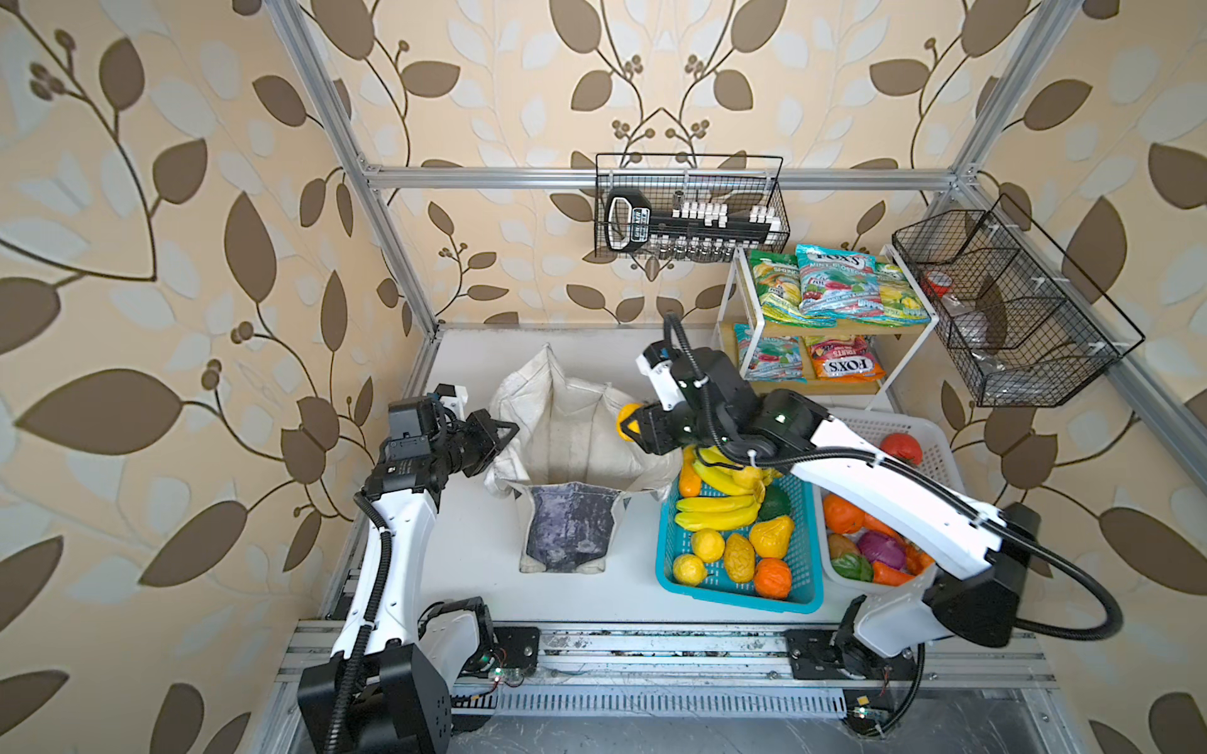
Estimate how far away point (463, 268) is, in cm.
113.0
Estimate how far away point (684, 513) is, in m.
0.861
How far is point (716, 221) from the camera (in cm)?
83.8
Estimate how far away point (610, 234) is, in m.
0.870
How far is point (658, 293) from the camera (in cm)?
119.2
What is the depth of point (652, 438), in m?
0.609
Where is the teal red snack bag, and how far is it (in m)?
(835, 284), 0.757 m
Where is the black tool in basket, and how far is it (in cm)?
(630, 221), 85.1 cm
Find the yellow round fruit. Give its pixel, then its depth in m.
(689, 570), 0.790 m
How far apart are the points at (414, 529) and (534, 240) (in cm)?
73.8
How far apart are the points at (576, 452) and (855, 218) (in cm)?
79.8
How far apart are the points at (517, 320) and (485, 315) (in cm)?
8.6
